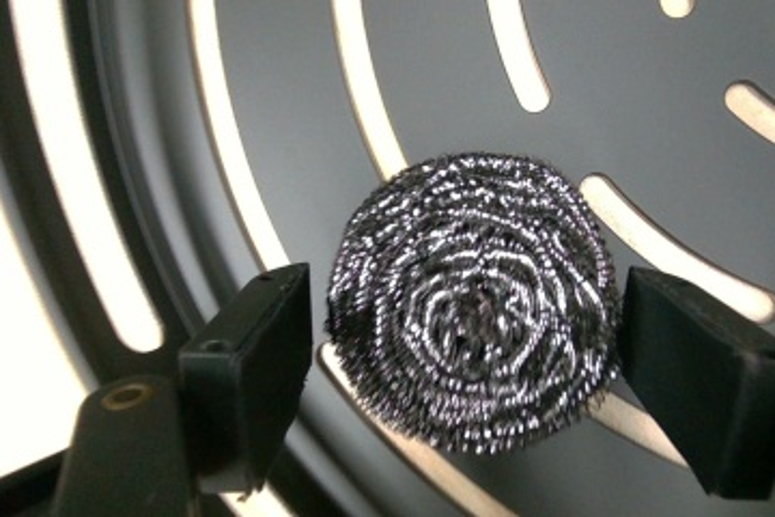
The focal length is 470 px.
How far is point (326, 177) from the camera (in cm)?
12.2
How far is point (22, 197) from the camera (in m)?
0.133
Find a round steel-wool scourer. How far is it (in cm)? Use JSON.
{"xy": [472, 296], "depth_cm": 7.2}
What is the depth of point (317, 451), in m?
0.126
